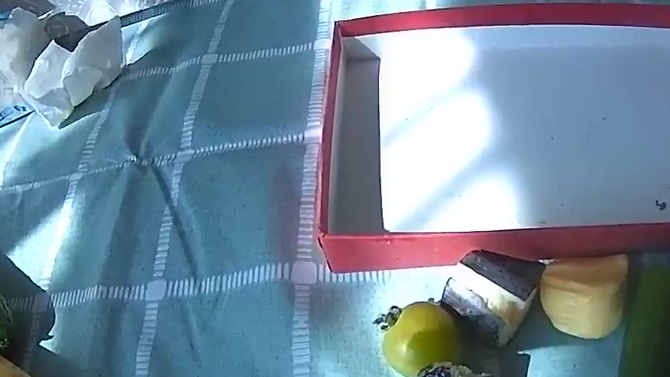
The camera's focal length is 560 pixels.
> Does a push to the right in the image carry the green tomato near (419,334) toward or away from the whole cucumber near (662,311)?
Toward
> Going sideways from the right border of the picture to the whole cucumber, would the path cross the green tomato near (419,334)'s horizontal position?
No
